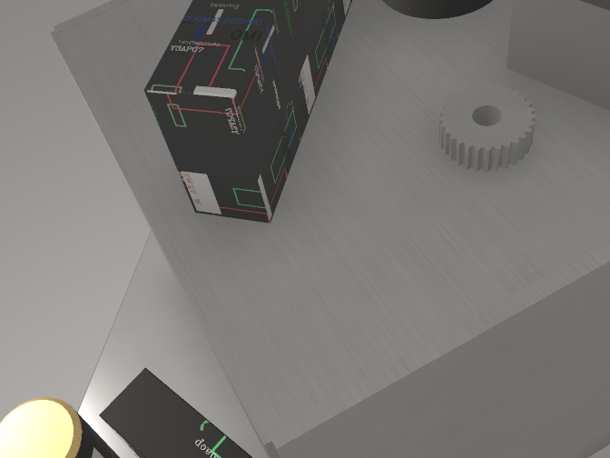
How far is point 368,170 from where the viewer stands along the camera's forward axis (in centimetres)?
37.1

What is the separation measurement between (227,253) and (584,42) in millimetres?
191

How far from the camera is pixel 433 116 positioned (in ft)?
1.266

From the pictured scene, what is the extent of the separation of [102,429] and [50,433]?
0.134m

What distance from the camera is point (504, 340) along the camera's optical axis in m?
0.328

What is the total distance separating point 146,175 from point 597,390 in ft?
0.948

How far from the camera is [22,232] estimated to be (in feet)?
6.047

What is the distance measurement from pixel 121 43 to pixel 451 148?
0.221 m

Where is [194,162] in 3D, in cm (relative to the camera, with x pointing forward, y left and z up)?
(33.6, 4.9, 3.0)

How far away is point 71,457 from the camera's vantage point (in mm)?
494

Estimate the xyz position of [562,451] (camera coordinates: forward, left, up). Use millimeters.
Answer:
(516, -172, -149)

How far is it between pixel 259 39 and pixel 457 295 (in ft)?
0.446

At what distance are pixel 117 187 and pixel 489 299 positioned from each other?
65.55 inches

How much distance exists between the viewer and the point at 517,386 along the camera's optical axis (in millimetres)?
379

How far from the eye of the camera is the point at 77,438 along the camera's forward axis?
0.501 m

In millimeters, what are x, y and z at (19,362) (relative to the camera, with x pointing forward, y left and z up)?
(1620, 622, -290)

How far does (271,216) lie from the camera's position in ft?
1.181

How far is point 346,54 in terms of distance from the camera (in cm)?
42.4
